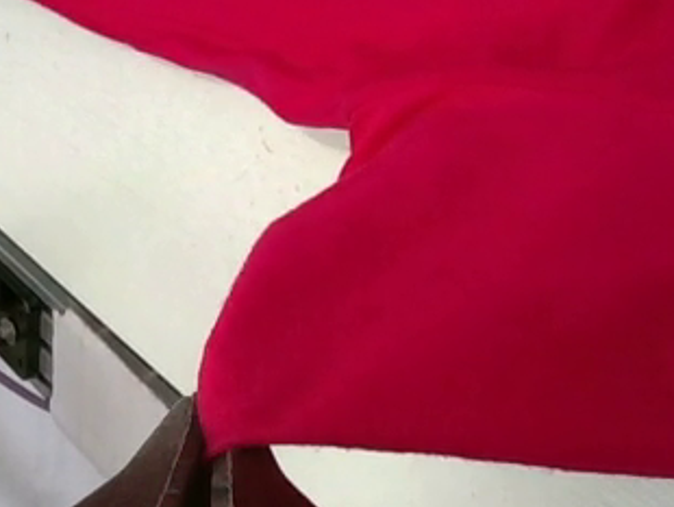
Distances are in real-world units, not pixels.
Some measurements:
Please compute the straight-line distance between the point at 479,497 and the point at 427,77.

approximately 15.8cm

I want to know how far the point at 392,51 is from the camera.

approximately 29.5cm

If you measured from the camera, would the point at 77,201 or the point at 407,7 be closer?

the point at 407,7

